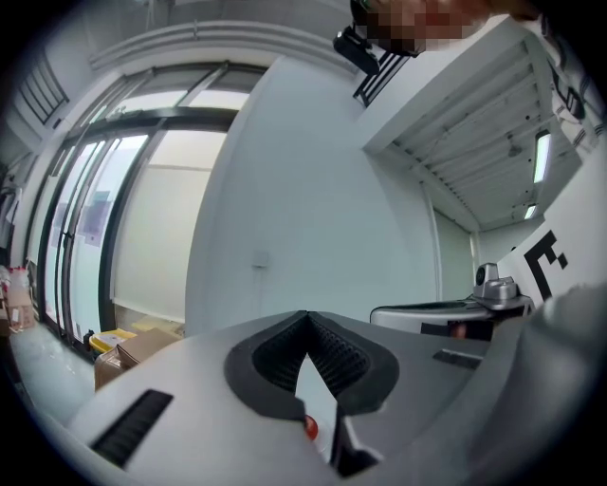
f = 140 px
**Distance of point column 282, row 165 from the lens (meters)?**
Approximately 0.870 m.

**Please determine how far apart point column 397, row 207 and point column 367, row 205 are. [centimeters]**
Somewhere around 44.3 cm.

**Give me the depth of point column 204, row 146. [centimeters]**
About 103.2 cm.

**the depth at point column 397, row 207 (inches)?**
That's 48.8 in.

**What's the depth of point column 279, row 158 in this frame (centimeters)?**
It's 87.3 cm away.

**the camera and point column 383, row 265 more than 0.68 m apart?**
Yep.

